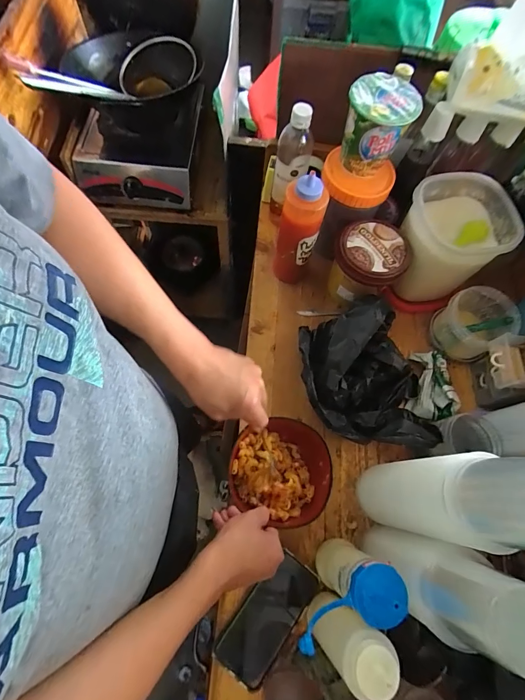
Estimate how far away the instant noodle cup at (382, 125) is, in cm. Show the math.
Endpoints: (378, 71), (364, 174)
Real size ≈ 16.1 cm
Size in pixels = sqrt((378 - 364)^2 + (174 - 71)^2) = 104 px
Focal length ≈ 340 px
Distance = focal length * real size / size in pixels = 340 * 16.1 / 104 = 52.6 cm
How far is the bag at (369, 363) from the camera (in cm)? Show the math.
Endpoints: (365, 296), (425, 450)
Real size ≈ 26.7 cm
Size in pixels = sqrt((425 - 365)^2 + (450 - 296)^2) = 165 px
Distance = focal length * real size / size in pixels = 340 * 26.7 / 165 = 55.0 cm
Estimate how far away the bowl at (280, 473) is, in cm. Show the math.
Endpoints: (280, 417), (280, 529)
Real size ≈ 17.4 cm
Size in pixels = 529 - 417 = 112 px
Distance = focal length * real size / size in pixels = 340 * 17.4 / 112 = 52.8 cm
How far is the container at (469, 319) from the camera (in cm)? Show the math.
Endpoints: (433, 347), (511, 299)
Real size ≈ 16.8 cm
Size in pixels = sqrt((511 - 433)^2 + (347 - 299)^2) = 92 px
Distance = focal length * real size / size in pixels = 340 * 16.8 / 92 = 62.1 cm
